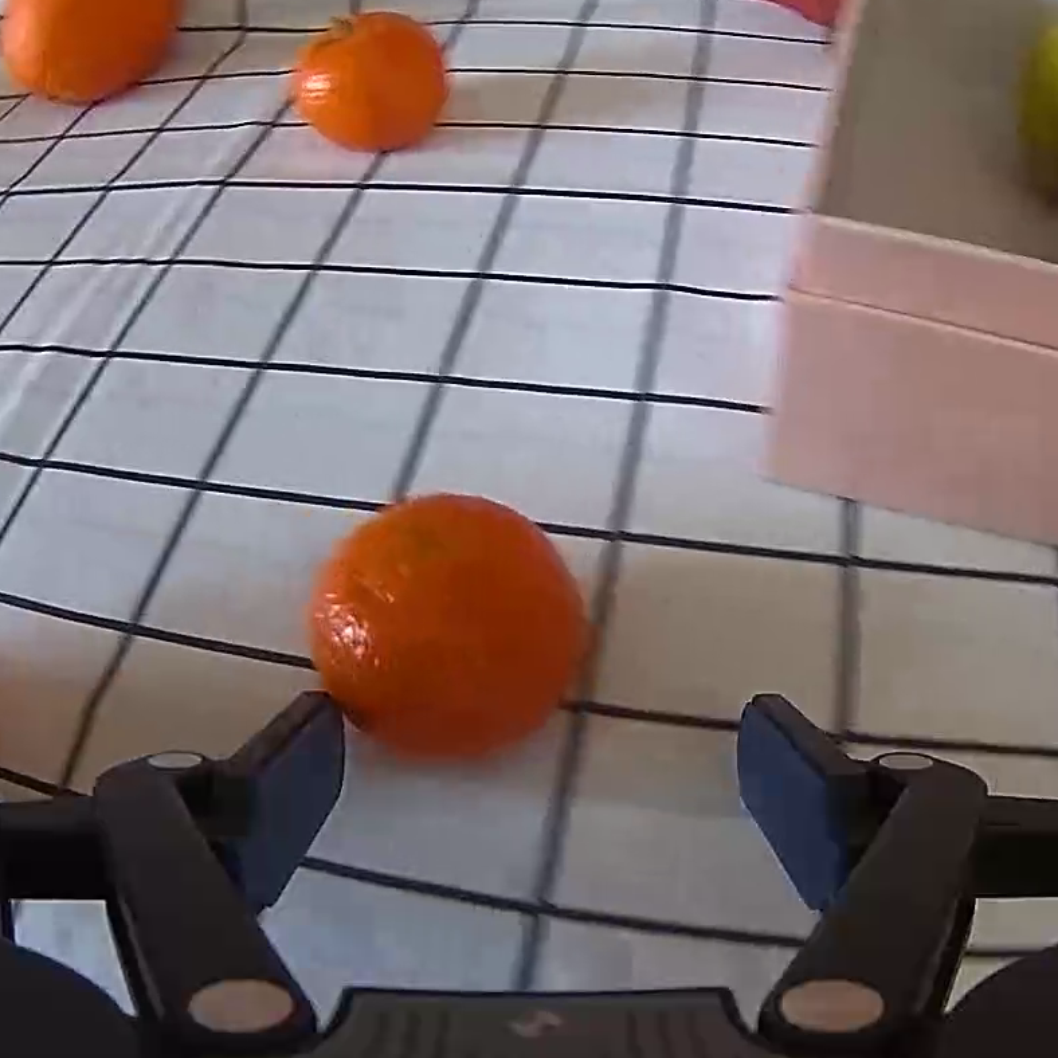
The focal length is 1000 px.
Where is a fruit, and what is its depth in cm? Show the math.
Location: (446, 616)
Opposite edges: (362, 523), (532, 729)
Size in the image = sqrt((532 - 362)^2 + (729 - 523)^2) = 267 px
True size ≈ 4.4 cm
Distance from the camera = focal length * true size / size in the image = 1000 * 4.4 / 267 = 16.5 cm
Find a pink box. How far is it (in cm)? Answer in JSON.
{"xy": [962, 375], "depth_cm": 16.8}
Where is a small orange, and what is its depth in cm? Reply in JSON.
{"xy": [372, 83], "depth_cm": 28.3}
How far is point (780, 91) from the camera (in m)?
0.315
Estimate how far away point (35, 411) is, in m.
0.243
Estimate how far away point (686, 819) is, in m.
0.163
